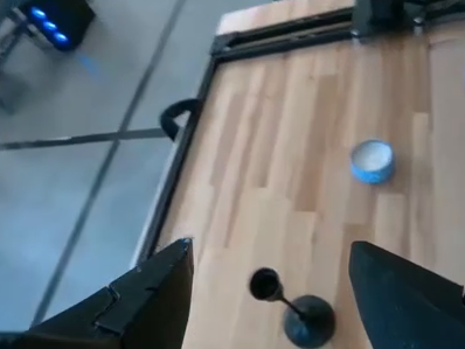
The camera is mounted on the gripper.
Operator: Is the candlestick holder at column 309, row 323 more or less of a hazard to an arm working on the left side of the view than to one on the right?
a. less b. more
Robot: a. less
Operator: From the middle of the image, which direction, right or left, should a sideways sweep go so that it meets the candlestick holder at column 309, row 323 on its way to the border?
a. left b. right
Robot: b. right
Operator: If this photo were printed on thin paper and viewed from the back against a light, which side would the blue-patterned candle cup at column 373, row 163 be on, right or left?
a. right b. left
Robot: b. left
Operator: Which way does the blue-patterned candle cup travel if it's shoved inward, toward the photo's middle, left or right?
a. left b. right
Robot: a. left
